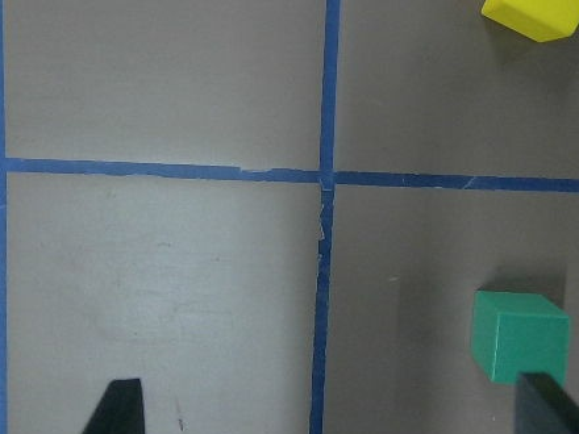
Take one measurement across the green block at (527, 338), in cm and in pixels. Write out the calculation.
True size ≈ 6.2 cm
Edge pixels: (473, 335), (567, 341)
Size in the image = sqrt((567 - 473)^2 + (341 - 335)^2) = 94 px
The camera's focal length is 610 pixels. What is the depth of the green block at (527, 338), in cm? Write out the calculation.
Distance = focal length * true size / size in the image = 610 * 6.2 / 94 = 40.2 cm
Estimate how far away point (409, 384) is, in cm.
46.0
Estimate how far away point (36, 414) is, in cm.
46.7
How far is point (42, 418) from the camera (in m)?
0.47
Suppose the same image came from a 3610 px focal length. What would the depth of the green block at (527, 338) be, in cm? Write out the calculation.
Distance = focal length * true size / size in the image = 3610 * 6.2 / 94 = 238.1 cm
